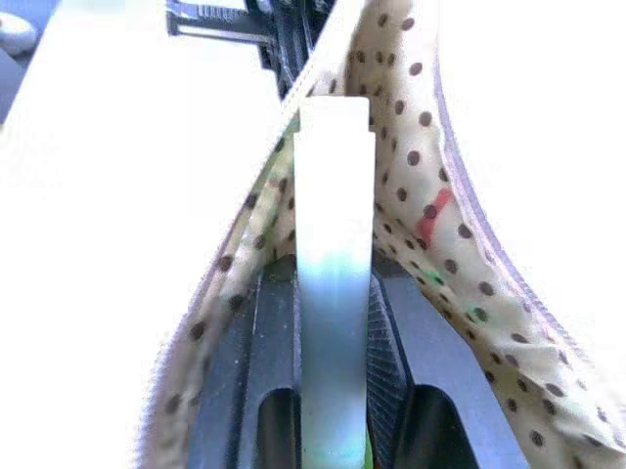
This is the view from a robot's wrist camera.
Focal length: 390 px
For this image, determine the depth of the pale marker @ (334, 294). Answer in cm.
7.8
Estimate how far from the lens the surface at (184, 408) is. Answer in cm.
7.5
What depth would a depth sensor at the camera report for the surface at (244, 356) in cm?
6.3
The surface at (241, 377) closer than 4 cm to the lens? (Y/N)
N
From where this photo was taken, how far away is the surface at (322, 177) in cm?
7.6
